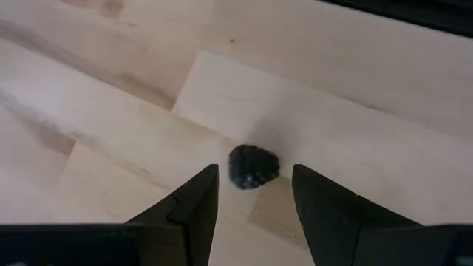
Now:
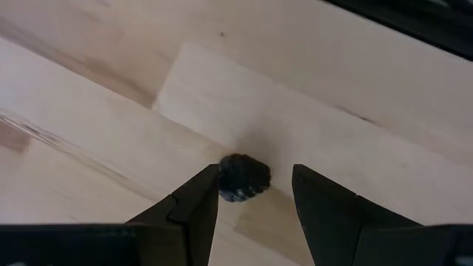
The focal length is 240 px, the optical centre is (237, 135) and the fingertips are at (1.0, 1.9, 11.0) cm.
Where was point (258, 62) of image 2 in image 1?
[266, 62]
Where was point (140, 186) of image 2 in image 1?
[161, 178]
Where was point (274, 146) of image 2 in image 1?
[283, 137]
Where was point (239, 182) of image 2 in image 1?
[249, 170]
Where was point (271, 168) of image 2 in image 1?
[280, 158]
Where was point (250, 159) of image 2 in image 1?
[259, 148]
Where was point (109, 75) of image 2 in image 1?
[137, 85]
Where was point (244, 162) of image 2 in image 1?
[253, 152]
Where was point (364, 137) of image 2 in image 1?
[375, 125]
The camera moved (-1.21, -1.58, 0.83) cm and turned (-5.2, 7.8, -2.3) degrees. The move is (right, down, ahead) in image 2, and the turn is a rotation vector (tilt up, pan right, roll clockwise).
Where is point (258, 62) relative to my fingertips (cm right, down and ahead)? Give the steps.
Match in image 1: (266, 62)
Lens distortion: small
Corrected for the turn = (266, 62) rotated by (5.2, -7.8, 2.3) degrees = (237, 39)
Shift in y = 39 − 62 = -23 px
Pixels from centre = 39 − 135 = -96 px
Depth = (focal length × move down − pixels from centre × move ahead) / shift = (240 × (-1.58) − (-96) × 0.83) / (-23) = (-379.2 − (-79.68)) / (-23) = -299.52 / (-23) = 13.0 cm
Right of the camera = (x − centre x) × depth / focal length = (258 − 237) × 13.0 / 240 = 1.1 cm
Down from the camera = (y − centre y) × depth / focal length = (62 − 135) × 13.0 / 240 = -4.0 cm
From the fingertips = (right, down, depth) − fingertips = (1.1, -4.0, 13.0) − (1.0, 1.9, 11.0) = (0.1, -5.9, 2.0) cm
If I closed now, would that point be between the fingertips? no
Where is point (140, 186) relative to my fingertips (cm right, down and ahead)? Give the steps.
Match in image 1: (161, 178)
Lens distortion: small
Corrected for the turn = (161, 178) rotated by (5.2, -7.8, 2.3) degrees = (123, 154)
Shift in y = 154 − 186 = -32 px
Pixels from centre = 154 − 135 = 19 px
Depth = (focal length × move down − pixels from centre × move ahead) / shift = (240 × (-1.58) − 19 × 0.83) / (-32) = (-379.2 − 15.77) / (-32) = -394.97 / (-32) = 12.3 cm
Right of the camera = (x − centre x) × depth / focal length = (140 − 237) × 12.3 / 240 = -5.0 cm
Down from the camera = (y − centre y) × depth / focal length = (186 − 135) × 12.3 / 240 = 2.6 cm
From the fingertips = (right, down, depth) − fingertips = (-5.0, 2.6, 12.3) − (1.0, 1.9, 11.0) = (-6.0, 0.7, 1.3) cm
If I closed now, would that point be between the fingertips? no
